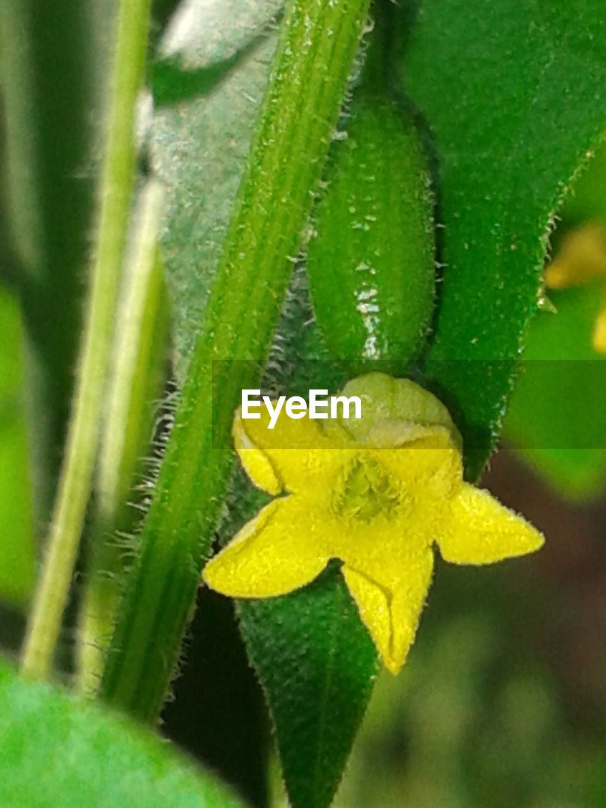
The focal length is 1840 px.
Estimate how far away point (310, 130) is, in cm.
16.0
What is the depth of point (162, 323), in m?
0.209
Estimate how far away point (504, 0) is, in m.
0.183
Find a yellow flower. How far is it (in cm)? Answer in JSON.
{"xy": [363, 509], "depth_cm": 18.1}
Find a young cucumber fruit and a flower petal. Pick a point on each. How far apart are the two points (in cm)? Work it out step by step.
Young cucumber fruit: pixel (375, 238), depth ≈ 17.8 cm
Flower petal: pixel (392, 608), depth ≈ 17.4 cm
Offset across the image ≈ 3.5 cm
Depth offset = 17.8 - 17.4 = 0.4 cm
Straight-line distance = √(offset across the image² + depth offset²) = √(3.5² + 0.4²) = 3.5 cm
